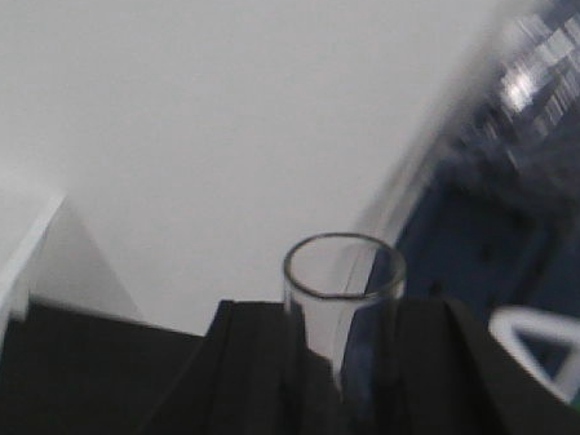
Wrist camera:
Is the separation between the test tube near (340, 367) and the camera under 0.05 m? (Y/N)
N
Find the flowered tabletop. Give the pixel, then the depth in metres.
This photo doesn't show any flowered tabletop.
